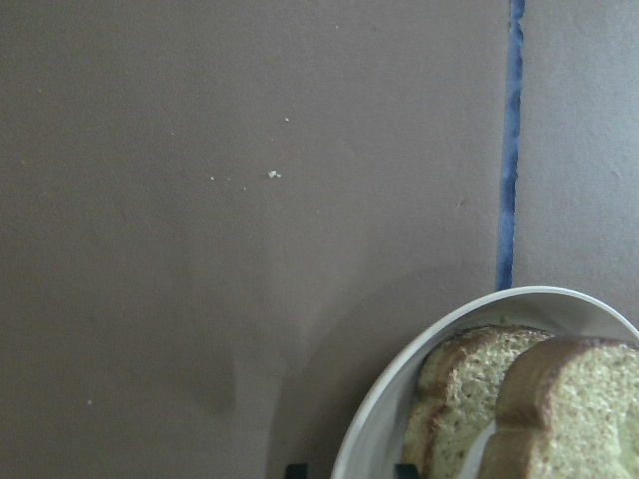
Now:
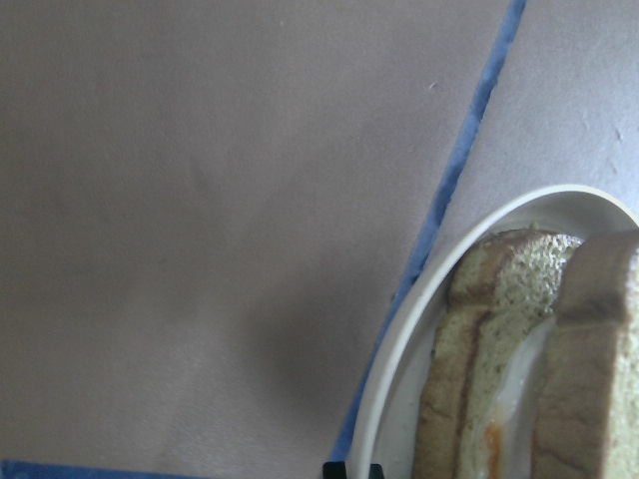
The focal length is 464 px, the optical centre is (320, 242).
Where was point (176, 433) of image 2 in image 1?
out of view
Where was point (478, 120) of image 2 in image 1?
[512, 213]
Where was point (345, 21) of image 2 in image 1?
[370, 186]
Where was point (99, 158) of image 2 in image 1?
[211, 378]
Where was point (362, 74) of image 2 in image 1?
[397, 221]
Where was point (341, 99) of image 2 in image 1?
[386, 249]
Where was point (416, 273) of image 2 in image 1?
hidden
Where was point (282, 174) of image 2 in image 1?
[356, 331]
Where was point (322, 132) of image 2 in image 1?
[379, 283]
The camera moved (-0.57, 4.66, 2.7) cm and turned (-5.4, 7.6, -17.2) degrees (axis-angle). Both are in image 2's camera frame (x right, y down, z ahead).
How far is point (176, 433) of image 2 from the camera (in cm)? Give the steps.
Same point in image 1: out of view, so can't triangulate
Depth by eye: about 18.1 cm
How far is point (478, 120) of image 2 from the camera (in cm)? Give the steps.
Same point in image 1: (512, 213)
Lens distortion: small
Corrected for the turn = (512, 213) rotated by (5.4, -7.6, 17.2) degrees = (451, 219)
Disparity in y = 219 - 120 = 99 px
Pixels from centre = 219 - 242 = -23 px
Depth = (focal length * move down - pixels from centre * move ahead) / disparity = (464 * 4.66 - (-23) * 2.7) / 99 = (2162.24 - (-62.1)) / 99 = 2224.34 / 99 = 22.5 cm
